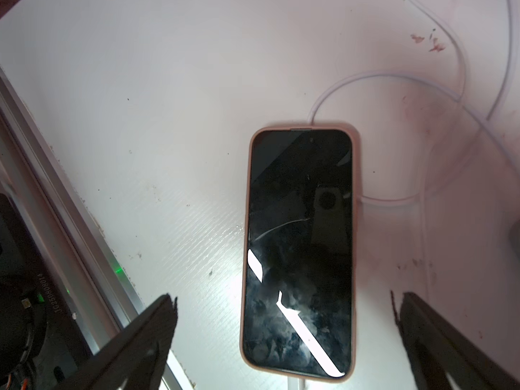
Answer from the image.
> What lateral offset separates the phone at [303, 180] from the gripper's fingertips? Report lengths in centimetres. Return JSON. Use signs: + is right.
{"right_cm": 1.2}
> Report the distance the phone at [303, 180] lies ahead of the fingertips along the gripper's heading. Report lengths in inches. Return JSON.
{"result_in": 3.2}
